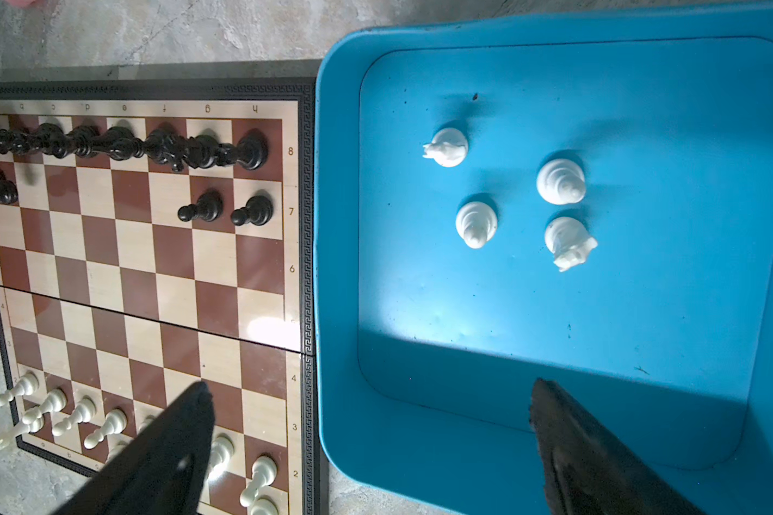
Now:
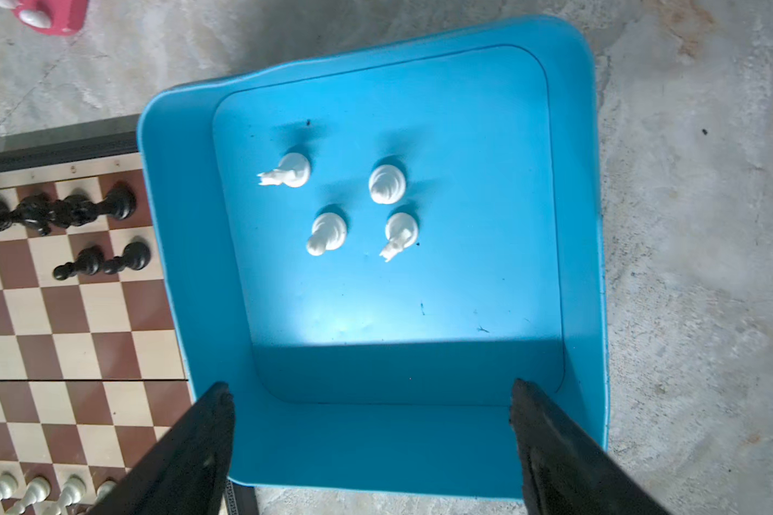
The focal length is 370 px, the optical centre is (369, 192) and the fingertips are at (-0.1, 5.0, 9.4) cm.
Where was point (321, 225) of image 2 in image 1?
[473, 214]
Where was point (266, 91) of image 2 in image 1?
[434, 53]
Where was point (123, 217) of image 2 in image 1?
[253, 167]
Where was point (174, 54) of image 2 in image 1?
[333, 0]
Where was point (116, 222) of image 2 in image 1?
[243, 171]
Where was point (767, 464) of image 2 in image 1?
out of view
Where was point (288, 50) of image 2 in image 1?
[466, 10]
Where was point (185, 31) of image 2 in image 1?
out of view
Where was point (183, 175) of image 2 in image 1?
[336, 133]
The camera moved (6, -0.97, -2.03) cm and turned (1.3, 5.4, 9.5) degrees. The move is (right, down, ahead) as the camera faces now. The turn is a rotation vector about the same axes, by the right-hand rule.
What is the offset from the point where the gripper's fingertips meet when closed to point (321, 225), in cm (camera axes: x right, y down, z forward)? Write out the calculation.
Same point in image 1: (473, 214)
Lens distortion: small
Corrected for the turn = (473, 214) rotated by (-1.3, -5.4, -9.5) degrees = (439, 208)
Parallax in x = 439 - 321 = 118 px
Pixels from centre = 439 - 369 = 70 px
Depth = (focal length × move right - pixels from centre × move ahead) / parallax = (370 × 6 - 70 × (-2.03)) / 118 = (2220 - (-142.1)) / 118 = 2362.1 / 118 = 20.0 cm
Right of the camera = (x - centre x) × depth / focal length = (321 - 369) × 20.0 / 370 = -2.6 cm
Down from the camera = (y - centre y) × depth / focal length = (225 - 192) × 20.0 / 370 = 1.8 cm
Offset = (right, down, depth) - fingertips = (-2.6, 1.8, 20.0) - (-0.1, 5.0, 9.4) = (-2.5, -3.2, 10.6) cm
Between the fingers? no
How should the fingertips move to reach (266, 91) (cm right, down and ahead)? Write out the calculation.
Same point in image 1: (434, 53)
Lens distortion: small
Corrected for the turn = (434, 53) rotated by (-1.3, -5.4, -9.5) degrees = (376, 58)
Parallax in x = 376 - 266 = 110 px
Pixels from centre = 376 - 369 = 7 px
Depth = (focal length × move right - pixels from centre × move ahead) / parallax = (370 × 6 - 7 × (-2.03)) / 110 = (2220 - (-14.21)) / 110 = 2234.21 / 110 = 20.3 cm
Right of the camera ≈ -5.7 cm
Down from the camera ≈ -5.3 cm
Offset = (right, down, depth) - fingertips = (-5.7, -5.3, 20.3) - (-0.1, 5.0, 9.4) = (-5.6, -10.3, 10.9) cm
Between the fingers? no
